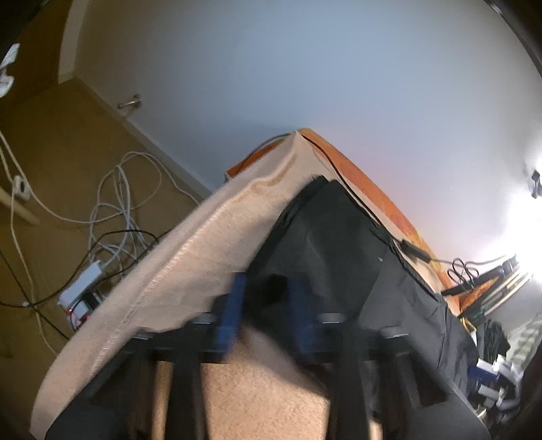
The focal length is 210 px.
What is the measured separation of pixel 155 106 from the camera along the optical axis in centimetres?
46.9

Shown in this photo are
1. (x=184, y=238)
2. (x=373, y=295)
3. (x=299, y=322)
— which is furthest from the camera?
(x=373, y=295)

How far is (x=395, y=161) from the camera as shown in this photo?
31.9 centimetres

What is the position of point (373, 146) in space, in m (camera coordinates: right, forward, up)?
(0.196, 0.325, 0.142)

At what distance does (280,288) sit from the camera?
132 mm

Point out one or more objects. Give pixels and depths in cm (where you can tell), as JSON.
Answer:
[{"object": "beige blanket", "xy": [209, 249], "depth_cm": 12.9}, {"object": "power strip", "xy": [83, 283]}]

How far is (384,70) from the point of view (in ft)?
0.749

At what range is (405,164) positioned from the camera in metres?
0.311

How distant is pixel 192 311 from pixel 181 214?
48.2 centimetres

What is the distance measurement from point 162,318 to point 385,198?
0.399 meters

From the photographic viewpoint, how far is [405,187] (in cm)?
33.5

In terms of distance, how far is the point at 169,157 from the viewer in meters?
0.568

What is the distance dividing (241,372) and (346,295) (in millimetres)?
105

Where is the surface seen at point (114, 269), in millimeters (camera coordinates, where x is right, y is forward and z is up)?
(-353, 377, -106)

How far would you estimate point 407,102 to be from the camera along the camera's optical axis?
0.244 meters

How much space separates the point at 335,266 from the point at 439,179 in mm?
323

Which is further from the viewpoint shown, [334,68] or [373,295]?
[334,68]

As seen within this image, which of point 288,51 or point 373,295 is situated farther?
point 288,51
